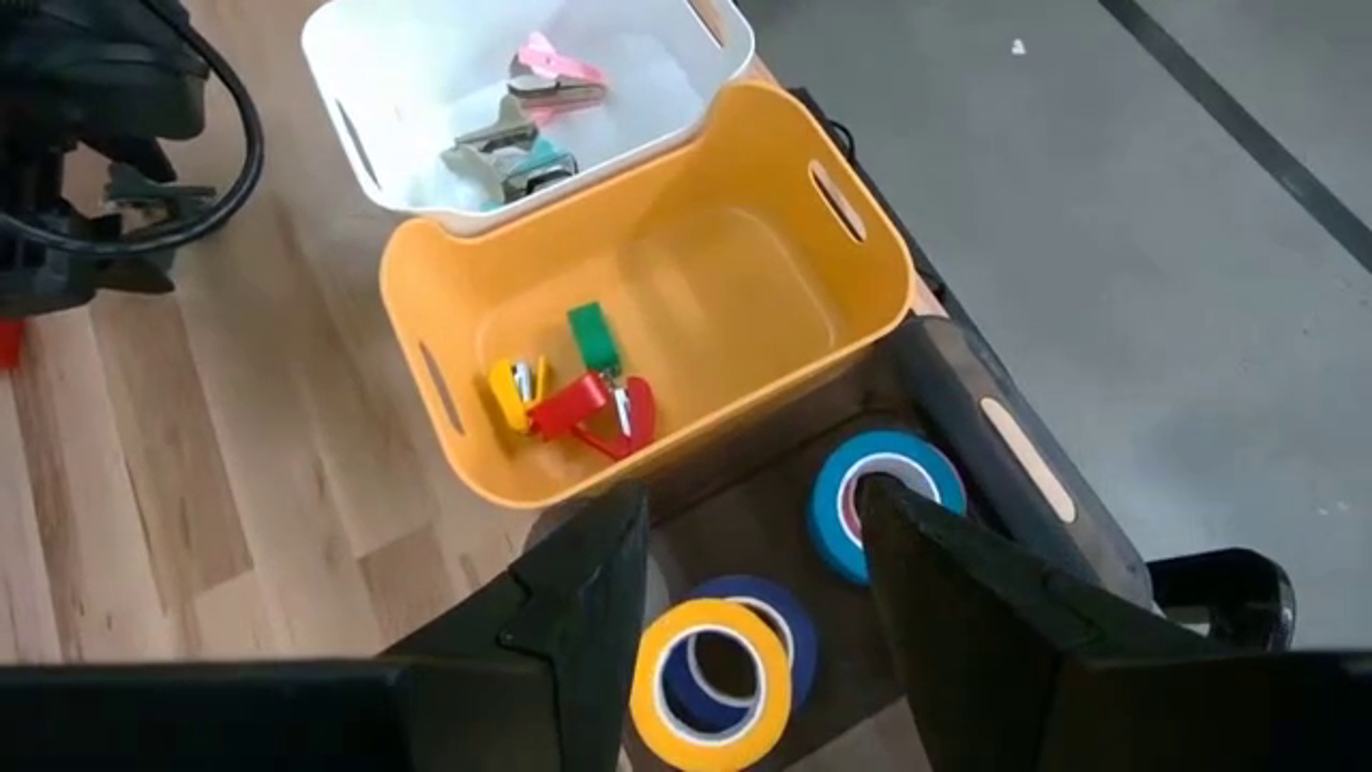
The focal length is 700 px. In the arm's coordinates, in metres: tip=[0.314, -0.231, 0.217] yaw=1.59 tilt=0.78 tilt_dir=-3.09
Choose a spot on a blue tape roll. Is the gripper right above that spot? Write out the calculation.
Blue tape roll: pixel (897, 453)
Spot straight below the gripper: (741, 613)
Error right in the image ≈ 0.065 m
Error up in the image ≈ 0.063 m
Image right, in the arm's axes = (cos(yaw), sin(yaw)) = (cos(1.59), sin(1.59)) = (-0.019, 1.000)
Image up, in the arm's axes = (-sin(yaw), cos(yaw)) = (-1.000, -0.019)
Move = error right · image right + error up · image up = 0.065 · (-0.019, 1.000) + 0.063 · (-1.000, -0.019) = (-0.064, 0.064) m
New position = tip + move = (0.314, -0.231) + (-0.064, 0.064) = (0.250, -0.167) m
Length of the move = √((-0.064)² + 0.064²) = 0.091 m
Lined up (within 0.02 m)? 0.091 ≥ 0.02, so no
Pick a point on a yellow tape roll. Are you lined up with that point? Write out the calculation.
Yellow tape roll: pixel (732, 740)
Spot straight below the gripper: (741, 613)
Error right in the image ≈ -0.005 m
Error up in the image ≈ -0.044 m
Image right, in the arm's axes = (cos(yaw), sin(yaw)) = (cos(1.59), sin(1.59)) = (-0.019, 1.000)
Image up, in the arm's axes = (-sin(yaw), cos(yaw)) = (-1.000, -0.019)
Move = error right · image right + error up · image up = -0.005 · (-0.019, 1.000) + (-0.044) · (-1.000, -0.019) = (0.044, -0.004) m
New position = tip + move = (0.314, -0.231) + (0.044, -0.004) = (0.358, -0.235) m
Length of the move = √(0.044² + (-0.004)²) = 0.044 m
Lined up (within 0.02 m)? 0.044 ≥ 0.02, so no
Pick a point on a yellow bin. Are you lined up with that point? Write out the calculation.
Yellow bin: pixel (736, 254)
Spot straight below the gripper: (741, 613)
Error right in the image ≈ 0.002 m
Error up in the image ≈ 0.189 m
Image right, in the arm's axes = (cos(yaw), sin(yaw)) = (cos(1.59), sin(1.59)) = (-0.019, 1.000)
Image up, in the arm's axes = (-sin(yaw), cos(yaw)) = (-1.000, -0.019)
Move = error right · image right + error up · image up = 0.002 · (-0.019, 1.000) + 0.189 · (-1.000, -0.019) = (-0.189, -0.002) m
New position = tip + move = (0.314, -0.231) + (-0.189, -0.002) = (0.125, -0.233) m
Length of the move = √((-0.189)² + (-0.002)²) = 0.189 m
Lined up (within 0.02 m)? 0.189 ≥ 0.02, so no
